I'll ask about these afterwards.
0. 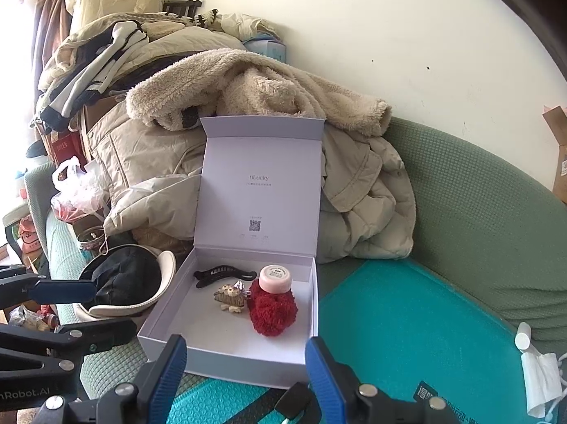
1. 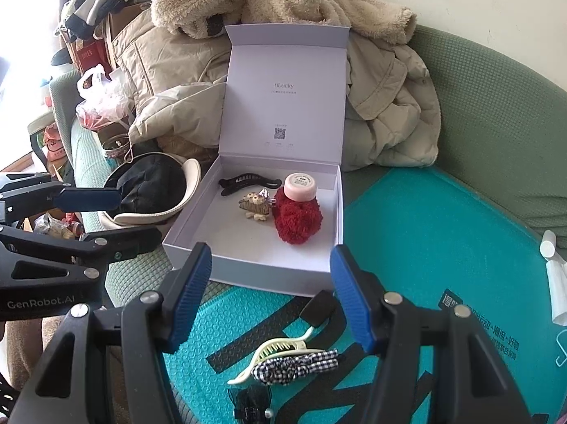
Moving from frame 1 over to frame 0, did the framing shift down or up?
Up
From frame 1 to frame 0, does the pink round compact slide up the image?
No
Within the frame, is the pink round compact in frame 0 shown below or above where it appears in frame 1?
Below
